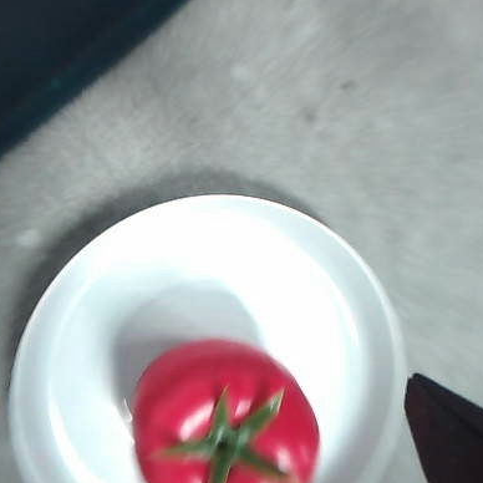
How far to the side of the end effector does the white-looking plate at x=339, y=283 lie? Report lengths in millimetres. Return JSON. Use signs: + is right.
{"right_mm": 68}
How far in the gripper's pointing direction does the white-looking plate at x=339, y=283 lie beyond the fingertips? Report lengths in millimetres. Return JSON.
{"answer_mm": 153}
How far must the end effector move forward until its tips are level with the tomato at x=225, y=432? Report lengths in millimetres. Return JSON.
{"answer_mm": 80}
